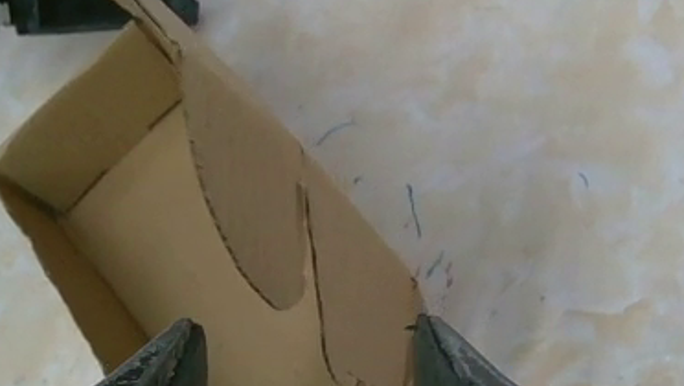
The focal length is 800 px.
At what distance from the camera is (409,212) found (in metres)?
0.320

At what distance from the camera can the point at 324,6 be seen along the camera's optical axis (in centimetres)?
38.3

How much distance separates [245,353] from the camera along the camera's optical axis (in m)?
0.315

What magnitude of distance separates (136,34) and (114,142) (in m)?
0.054

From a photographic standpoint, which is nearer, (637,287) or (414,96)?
(637,287)

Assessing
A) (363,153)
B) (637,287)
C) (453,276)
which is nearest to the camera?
(637,287)

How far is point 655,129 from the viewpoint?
30.3cm

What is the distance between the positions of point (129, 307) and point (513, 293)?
0.162 meters

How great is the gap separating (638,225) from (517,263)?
45 millimetres

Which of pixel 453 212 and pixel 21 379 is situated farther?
pixel 21 379

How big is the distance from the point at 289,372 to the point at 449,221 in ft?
0.280

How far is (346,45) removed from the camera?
1.210 ft

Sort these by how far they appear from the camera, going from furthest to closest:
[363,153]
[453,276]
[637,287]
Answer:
1. [363,153]
2. [453,276]
3. [637,287]

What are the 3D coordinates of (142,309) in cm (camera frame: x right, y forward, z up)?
(-8.6, 33.8, -5.0)

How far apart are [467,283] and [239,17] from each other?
0.606ft

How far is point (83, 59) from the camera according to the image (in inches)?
16.61

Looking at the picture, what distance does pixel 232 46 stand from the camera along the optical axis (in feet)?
1.281

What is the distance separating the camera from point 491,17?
1.148 ft

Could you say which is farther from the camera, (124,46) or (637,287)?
(124,46)

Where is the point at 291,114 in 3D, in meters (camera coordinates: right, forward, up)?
(-0.023, 0.360, 0.035)

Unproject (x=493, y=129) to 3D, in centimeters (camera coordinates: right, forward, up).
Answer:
(6.1, 32.5, 2.5)

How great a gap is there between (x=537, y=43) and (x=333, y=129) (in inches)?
3.68

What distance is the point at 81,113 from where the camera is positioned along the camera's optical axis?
1.142 ft
